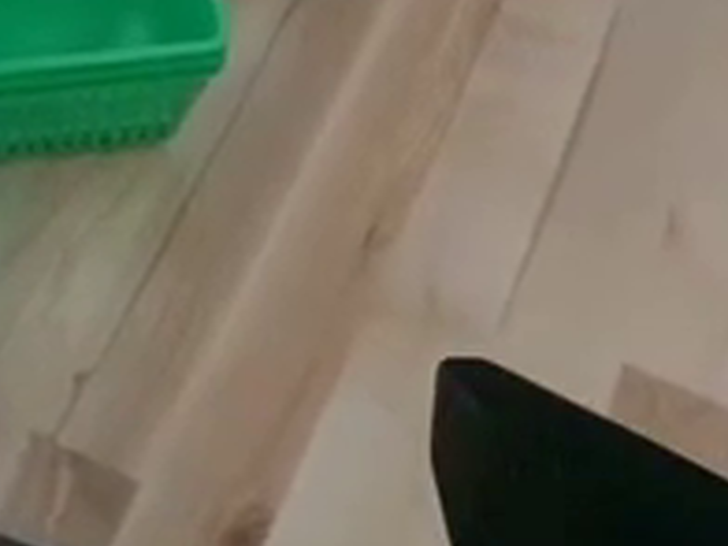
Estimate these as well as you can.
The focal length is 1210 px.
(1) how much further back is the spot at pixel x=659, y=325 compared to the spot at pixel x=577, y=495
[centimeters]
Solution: 37.4 centimetres, approximately.
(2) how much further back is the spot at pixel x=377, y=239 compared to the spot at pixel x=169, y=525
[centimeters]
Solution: 6.8 centimetres, approximately.
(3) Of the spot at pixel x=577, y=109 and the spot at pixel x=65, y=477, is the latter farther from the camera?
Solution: no
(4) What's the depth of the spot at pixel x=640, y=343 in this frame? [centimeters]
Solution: It's about 45.3 centimetres away.
